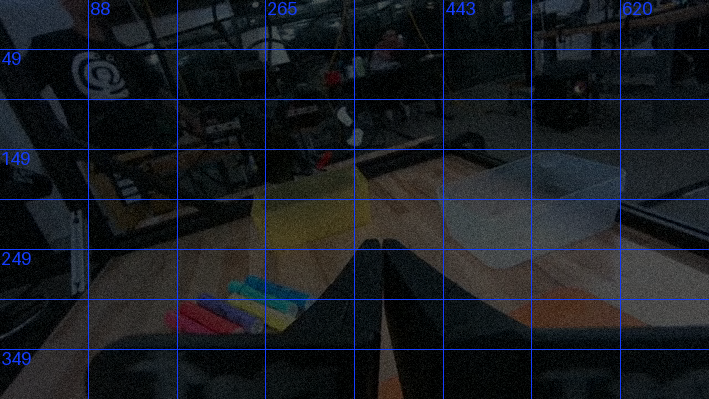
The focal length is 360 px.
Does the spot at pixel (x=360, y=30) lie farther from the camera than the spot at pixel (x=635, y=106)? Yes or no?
yes
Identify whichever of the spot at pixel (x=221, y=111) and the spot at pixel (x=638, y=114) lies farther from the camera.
the spot at pixel (x=638, y=114)
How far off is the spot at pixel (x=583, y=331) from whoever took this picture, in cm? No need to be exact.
about 4cm
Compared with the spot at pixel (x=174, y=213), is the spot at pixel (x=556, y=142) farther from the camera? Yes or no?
yes
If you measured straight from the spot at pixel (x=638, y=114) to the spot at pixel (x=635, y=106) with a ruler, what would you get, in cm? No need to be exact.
about 26cm
